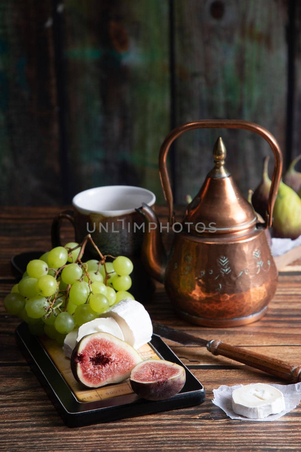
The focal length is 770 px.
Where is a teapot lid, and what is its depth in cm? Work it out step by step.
Position in the image: (219, 202)
Edges: (218, 233), (220, 136)
Apparent span = √((220 − 218)² + (233 − 136)²) = 97 px
True span ≈ 9.1 cm
Distance from the camera = focal length × true span ÷ apparent span = 770 × 9.1 ÷ 97 = 72.2 cm
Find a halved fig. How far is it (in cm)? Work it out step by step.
Position in the image: (102, 360)
Edges: (70, 363), (139, 355)
Apparent span = √((139 − 70)² + (363 − 355)²) = 69 px
True span ≈ 5.8 cm
Distance from the camera = focal length × true span ÷ apparent span = 770 × 5.8 ÷ 69 = 64.7 cm
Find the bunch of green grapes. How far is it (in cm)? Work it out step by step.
Position in the image: (67, 291)
Edges: (6, 310), (132, 270)
Apparent span = √((132 − 6)² + (310 − 270)²) = 132 px
True span ≈ 12.2 cm
Distance from the camera = focal length × true span ÷ apparent span = 770 × 12.2 ÷ 132 = 71.2 cm
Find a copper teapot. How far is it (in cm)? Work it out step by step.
Position in the image: (214, 243)
Edges: (214, 119), (214, 326)
Apparent span = 326 − 119 = 207 px
True span ≈ 19.5 cm
Distance from the camera = focal length × true span ÷ apparent span = 770 × 19.5 ÷ 207 = 72.5 cm
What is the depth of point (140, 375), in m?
0.627
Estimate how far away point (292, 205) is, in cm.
89.8
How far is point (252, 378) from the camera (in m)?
0.664
